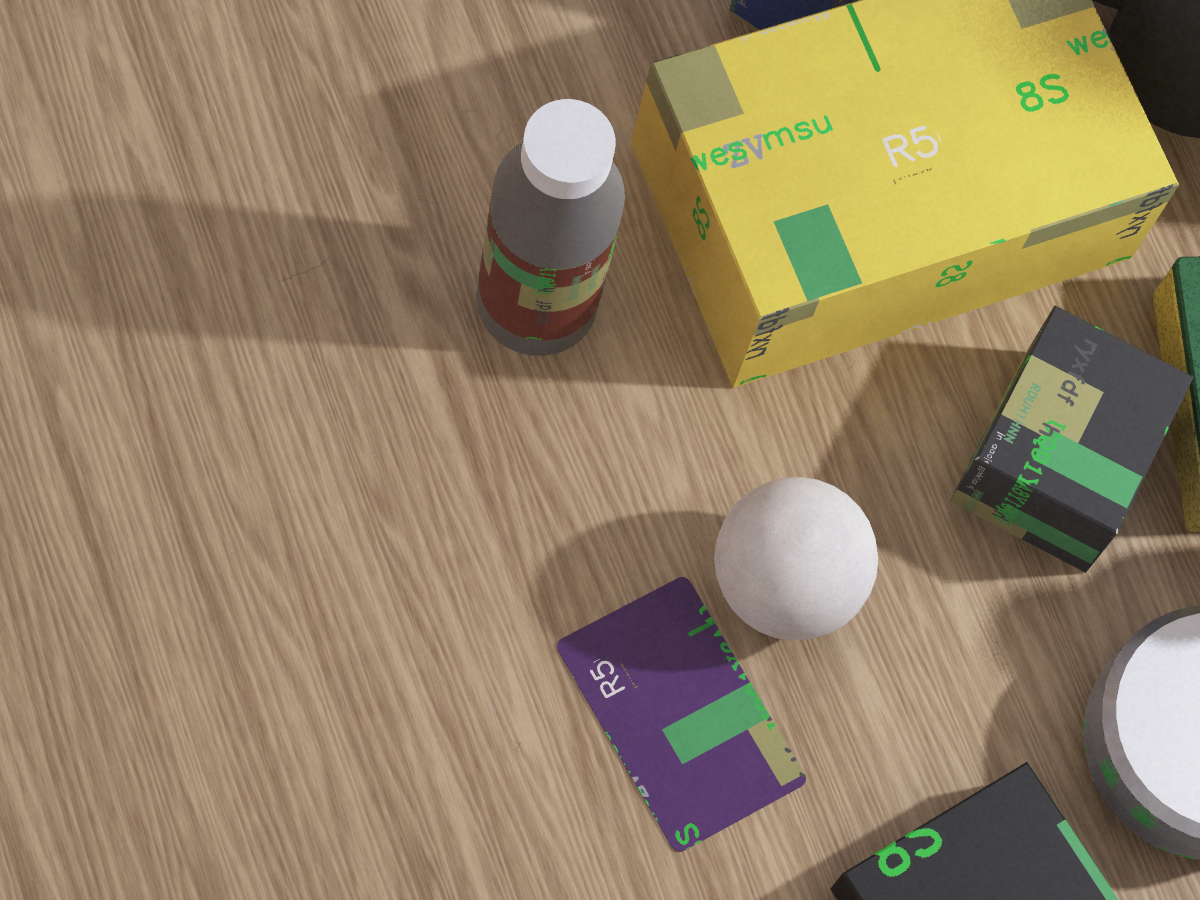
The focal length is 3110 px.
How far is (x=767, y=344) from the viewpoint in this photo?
1098 millimetres

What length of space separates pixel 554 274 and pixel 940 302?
155 millimetres

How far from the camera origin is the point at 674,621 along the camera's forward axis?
1098 mm

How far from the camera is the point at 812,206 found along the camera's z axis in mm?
1086

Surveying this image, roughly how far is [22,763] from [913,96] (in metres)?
0.388

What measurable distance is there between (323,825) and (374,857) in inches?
0.81

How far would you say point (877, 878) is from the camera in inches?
41.19

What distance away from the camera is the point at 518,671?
108.6 centimetres

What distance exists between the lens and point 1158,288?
1.151 meters

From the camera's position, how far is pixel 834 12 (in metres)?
1.113

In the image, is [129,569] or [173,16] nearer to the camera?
[129,569]

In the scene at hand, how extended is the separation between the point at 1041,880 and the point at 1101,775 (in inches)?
1.93

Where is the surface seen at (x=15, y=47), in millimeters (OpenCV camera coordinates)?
(-216, -149, 1150)

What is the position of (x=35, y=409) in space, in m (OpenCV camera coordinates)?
(-0.200, -0.014, 1.102)

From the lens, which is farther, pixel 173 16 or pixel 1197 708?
pixel 173 16

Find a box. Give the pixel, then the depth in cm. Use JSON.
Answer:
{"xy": [1072, 439], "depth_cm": 108.8}

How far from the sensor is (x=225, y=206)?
1.136m

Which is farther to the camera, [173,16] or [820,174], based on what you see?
[173,16]
